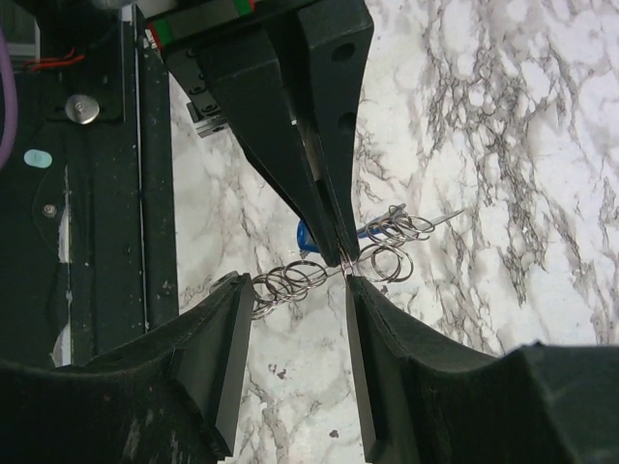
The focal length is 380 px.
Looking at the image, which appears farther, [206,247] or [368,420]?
[206,247]

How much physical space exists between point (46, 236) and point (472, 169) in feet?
1.480

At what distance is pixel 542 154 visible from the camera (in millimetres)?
474

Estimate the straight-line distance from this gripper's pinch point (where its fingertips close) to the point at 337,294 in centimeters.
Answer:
24.8

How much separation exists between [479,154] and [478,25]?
0.174 meters

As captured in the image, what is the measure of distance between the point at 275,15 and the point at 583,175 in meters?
0.524

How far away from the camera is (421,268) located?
41.6 centimetres

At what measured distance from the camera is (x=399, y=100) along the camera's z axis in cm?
44.0

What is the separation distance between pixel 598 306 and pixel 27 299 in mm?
617

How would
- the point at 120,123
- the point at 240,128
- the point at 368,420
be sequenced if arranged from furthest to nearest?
the point at 120,123 > the point at 240,128 > the point at 368,420

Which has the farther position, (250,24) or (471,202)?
(471,202)

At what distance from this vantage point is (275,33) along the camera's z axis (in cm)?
11.1

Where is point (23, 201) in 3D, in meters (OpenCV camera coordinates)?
(-0.261, -0.030, 0.339)

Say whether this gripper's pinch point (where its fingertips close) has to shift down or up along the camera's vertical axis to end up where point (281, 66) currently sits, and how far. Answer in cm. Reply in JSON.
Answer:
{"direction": "up", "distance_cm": 7.6}

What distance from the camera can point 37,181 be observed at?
1.126ft

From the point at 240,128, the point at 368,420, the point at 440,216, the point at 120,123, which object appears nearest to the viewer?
the point at 368,420

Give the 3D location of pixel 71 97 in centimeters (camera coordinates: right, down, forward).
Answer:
(-23.0, -13.1, 35.7)

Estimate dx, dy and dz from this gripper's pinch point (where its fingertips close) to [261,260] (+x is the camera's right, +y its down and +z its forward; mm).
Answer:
(-45, 6, 232)

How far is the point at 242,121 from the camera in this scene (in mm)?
123

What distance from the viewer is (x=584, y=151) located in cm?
49.0

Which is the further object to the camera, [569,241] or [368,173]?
[569,241]

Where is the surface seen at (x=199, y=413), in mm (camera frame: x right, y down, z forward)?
(-25, 39, 82)

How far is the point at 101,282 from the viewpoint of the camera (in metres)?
0.347

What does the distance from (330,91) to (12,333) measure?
0.357 metres

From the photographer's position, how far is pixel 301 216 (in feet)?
0.601

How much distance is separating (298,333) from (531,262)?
29.1 cm

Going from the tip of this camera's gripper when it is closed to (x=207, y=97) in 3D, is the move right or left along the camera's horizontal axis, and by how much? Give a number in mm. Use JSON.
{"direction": "left", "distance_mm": 33}
